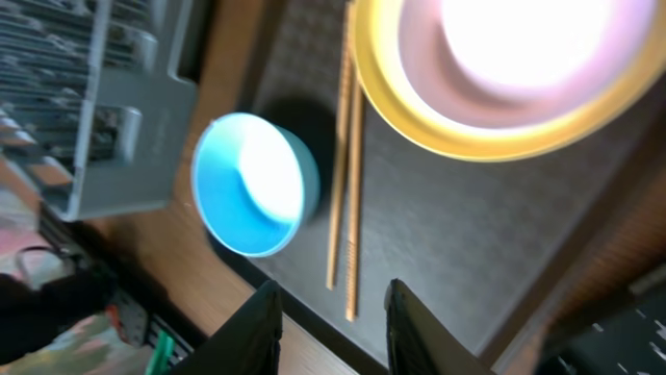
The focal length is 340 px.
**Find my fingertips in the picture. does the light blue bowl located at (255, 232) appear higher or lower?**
The light blue bowl located at (255, 232) is higher in the picture.

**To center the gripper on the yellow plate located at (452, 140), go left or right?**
It's right for the yellow plate located at (452, 140).

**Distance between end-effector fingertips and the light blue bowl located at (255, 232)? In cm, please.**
Something like 23.5 centimetres.

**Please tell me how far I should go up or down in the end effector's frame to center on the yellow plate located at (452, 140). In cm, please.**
It's 0.3 centimetres up.

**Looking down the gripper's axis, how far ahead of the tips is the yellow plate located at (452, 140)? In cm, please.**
15.3 centimetres ahead.

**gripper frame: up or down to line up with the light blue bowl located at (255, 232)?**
It's down in the gripper's frame.

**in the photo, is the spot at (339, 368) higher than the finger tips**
No.

